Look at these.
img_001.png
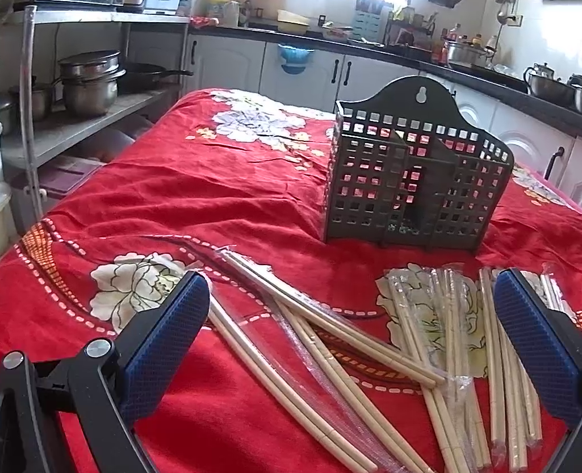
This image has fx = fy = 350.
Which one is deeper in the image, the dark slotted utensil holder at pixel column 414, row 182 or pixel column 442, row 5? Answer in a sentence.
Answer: Pixel column 442, row 5 is further away.
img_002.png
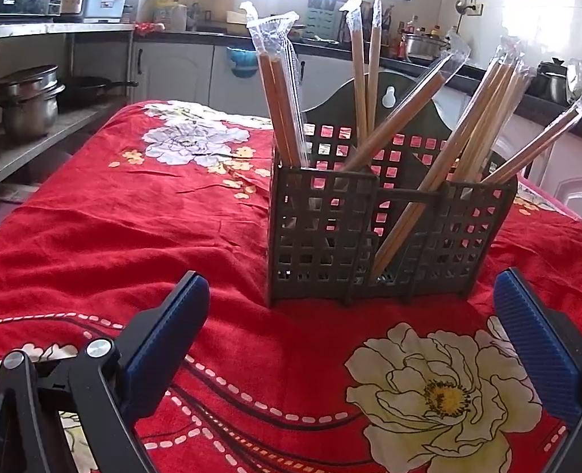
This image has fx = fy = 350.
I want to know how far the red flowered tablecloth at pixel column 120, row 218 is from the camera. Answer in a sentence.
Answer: It's roughly 30.5 centimeters from the lens.
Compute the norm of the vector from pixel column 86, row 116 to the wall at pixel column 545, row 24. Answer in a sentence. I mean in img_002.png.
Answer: I'd say 195.8 centimeters.
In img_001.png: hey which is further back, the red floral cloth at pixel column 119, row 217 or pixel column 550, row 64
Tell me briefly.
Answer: Pixel column 550, row 64, by depth.
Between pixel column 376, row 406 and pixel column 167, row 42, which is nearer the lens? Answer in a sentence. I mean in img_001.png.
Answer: Pixel column 376, row 406 sits closer.
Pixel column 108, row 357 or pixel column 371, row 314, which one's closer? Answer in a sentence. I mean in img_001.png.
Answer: It looks like pixel column 108, row 357 is nearer.
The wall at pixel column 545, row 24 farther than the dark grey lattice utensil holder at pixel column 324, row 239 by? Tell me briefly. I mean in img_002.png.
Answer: About 77.1 centimeters further away.
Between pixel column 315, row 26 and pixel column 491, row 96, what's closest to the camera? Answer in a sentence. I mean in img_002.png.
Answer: Pixel column 491, row 96 is the nearer one.
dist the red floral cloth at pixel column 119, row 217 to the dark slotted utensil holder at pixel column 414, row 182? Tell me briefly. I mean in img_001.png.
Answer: 29.0 centimeters or so.
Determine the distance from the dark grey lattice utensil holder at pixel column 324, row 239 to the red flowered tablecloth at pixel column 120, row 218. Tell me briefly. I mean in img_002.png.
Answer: Roughly 19.9 centimeters.
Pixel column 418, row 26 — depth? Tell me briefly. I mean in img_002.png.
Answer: Somewhere near 163.9 centimeters.
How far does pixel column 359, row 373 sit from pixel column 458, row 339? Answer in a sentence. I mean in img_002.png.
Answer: It comes to 8.4 centimeters.
